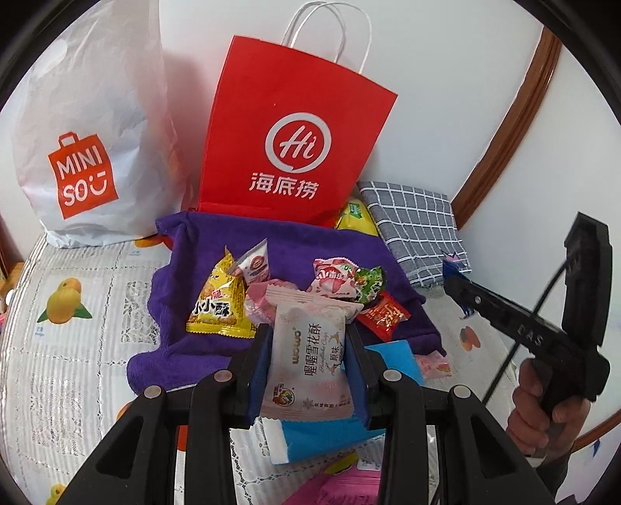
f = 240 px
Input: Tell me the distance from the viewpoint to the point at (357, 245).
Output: Approx. 39.7 centimetres
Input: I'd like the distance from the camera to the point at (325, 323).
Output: Approx. 10.5 centimetres
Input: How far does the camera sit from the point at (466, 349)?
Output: Approx. 34.3 centimetres
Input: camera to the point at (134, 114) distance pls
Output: Approx. 14.8 centimetres
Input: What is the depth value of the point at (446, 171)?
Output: Approx. 51.9 centimetres
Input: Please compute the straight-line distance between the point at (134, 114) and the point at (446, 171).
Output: Approx. 66.7 centimetres
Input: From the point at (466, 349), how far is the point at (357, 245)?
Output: Approx. 27.9 centimetres
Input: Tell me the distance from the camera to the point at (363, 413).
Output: Approx. 6.6 centimetres
